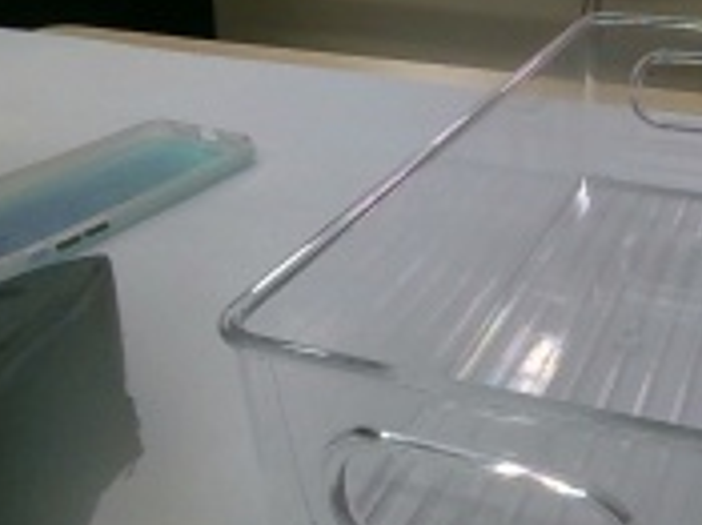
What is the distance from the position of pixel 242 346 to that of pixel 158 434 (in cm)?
10.8

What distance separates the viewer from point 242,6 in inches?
72.74

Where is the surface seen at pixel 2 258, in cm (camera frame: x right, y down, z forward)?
(-12.9, -0.2, 34.5)

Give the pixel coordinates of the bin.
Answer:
[579, 246]

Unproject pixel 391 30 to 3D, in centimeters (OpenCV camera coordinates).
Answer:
(8.2, -45.8, 170.2)

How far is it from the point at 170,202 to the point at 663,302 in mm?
211

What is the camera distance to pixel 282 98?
19.72 inches

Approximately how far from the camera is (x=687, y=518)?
128 millimetres

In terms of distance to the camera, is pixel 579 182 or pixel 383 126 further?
pixel 383 126

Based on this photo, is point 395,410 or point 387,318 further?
point 387,318

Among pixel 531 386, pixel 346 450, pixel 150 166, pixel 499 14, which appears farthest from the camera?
pixel 499 14

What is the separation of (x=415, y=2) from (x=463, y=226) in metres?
1.488

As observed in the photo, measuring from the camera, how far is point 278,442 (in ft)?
0.529

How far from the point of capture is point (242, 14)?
1.858 m

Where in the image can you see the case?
(86, 202)

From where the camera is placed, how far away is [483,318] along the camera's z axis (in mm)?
276

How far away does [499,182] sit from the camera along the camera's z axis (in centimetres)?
27.2

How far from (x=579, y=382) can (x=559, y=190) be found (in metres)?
0.111

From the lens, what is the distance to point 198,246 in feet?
1.146
